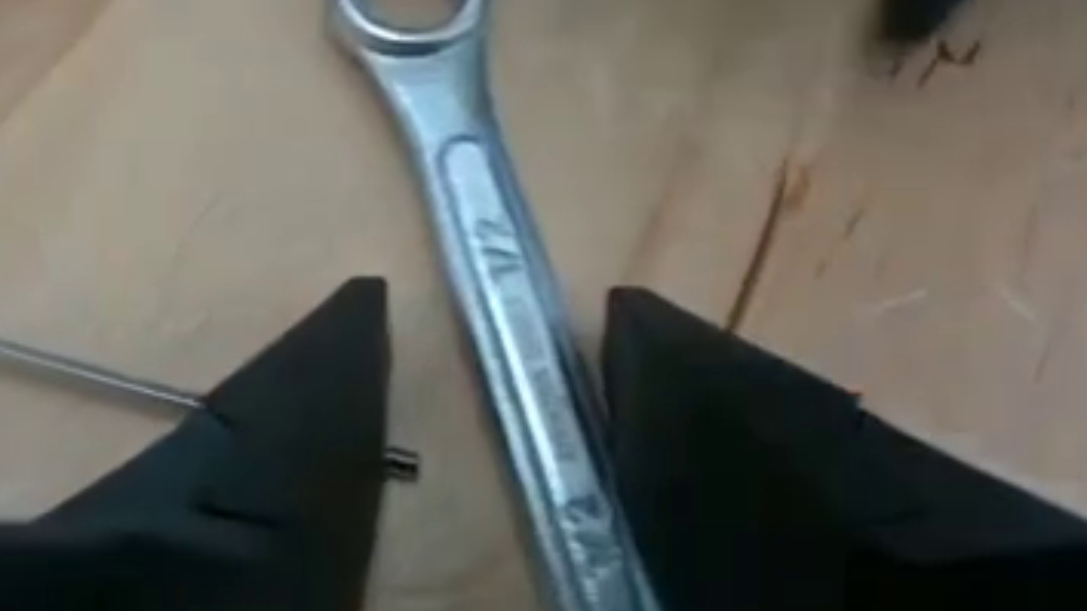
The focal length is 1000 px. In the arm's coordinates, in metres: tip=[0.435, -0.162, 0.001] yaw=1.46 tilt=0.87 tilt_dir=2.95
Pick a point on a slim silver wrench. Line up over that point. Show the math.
Slim silver wrench: pixel (465, 198)
Going straight down, the gripper lands at: (487, 343)
Offset right in the picture ≈ -0.003 m
Offset up in the picture ≈ 0.018 m
Picture right, in the arm's axes = (cos(yaw), sin(yaw)) = (cos(1.46), sin(1.46)) = (0.111, 0.994)
Picture up, in the arm's axes = (-sin(yaw), cos(yaw)) = (-0.994, 0.111)
Move = offset right · picture right + offset up · picture up = -0.003 · (0.111, 0.994) + 0.018 · (-0.994, 0.111) = (-0.018, -0.001) m
Target = tip + move = (0.435, -0.162) + (-0.018, -0.001) = (0.417, -0.163) m
Length of the move = √((-0.018)² + (-0.001)²) = 0.018 m
Lined up already (within 0.02 m)? 0.018 < 0.02, so yes
